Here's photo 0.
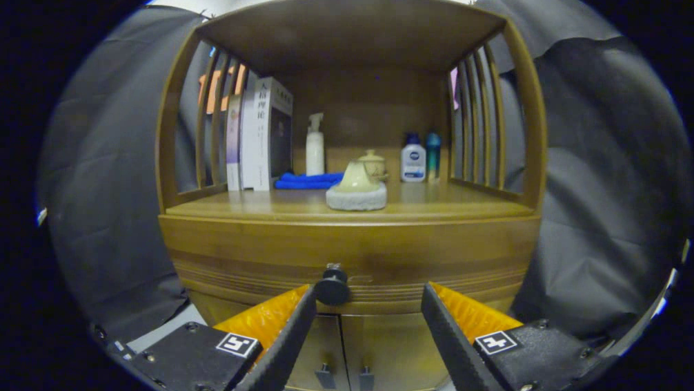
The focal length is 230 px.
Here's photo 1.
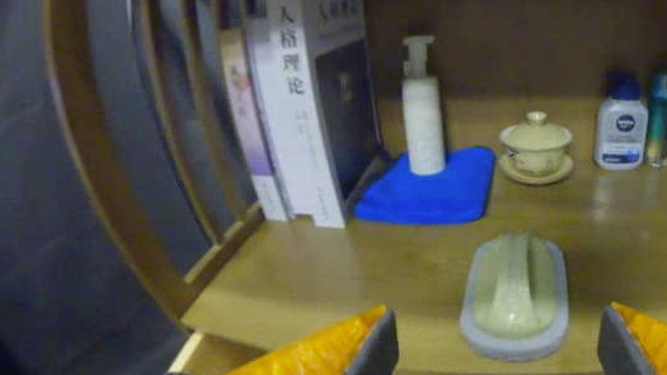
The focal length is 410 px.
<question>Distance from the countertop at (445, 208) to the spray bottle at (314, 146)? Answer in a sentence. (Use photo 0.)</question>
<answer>I get 37.7 centimeters.</answer>
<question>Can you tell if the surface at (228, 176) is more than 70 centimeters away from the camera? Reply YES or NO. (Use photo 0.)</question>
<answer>NO</answer>
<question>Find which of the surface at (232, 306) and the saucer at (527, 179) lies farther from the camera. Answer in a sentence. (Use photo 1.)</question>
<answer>That would be the saucer at (527, 179).</answer>
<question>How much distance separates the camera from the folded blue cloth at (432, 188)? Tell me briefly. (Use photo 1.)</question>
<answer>Around 46.3 centimeters.</answer>
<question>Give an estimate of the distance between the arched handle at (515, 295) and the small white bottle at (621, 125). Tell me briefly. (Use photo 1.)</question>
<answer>approx 31.8 centimeters</answer>
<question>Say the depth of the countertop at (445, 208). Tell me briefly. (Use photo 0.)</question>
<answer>27.0 centimeters from the camera.</answer>
